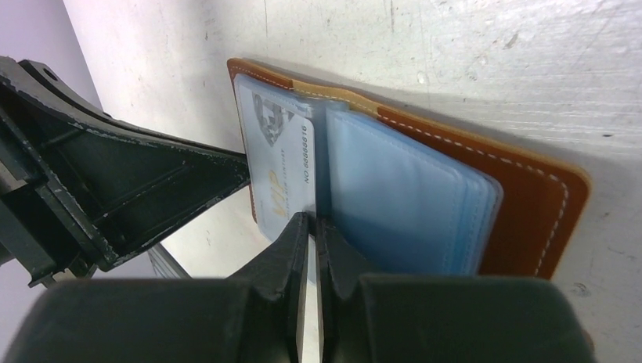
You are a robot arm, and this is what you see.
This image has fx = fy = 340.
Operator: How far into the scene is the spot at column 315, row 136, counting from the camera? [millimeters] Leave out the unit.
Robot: 126
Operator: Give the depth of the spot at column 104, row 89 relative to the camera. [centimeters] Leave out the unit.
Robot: 49.6
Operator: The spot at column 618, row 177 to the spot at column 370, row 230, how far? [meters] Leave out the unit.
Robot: 0.070
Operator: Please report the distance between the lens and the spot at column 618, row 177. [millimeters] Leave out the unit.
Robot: 73
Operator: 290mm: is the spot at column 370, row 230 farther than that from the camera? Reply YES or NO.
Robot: NO
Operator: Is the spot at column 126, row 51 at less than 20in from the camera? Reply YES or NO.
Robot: YES
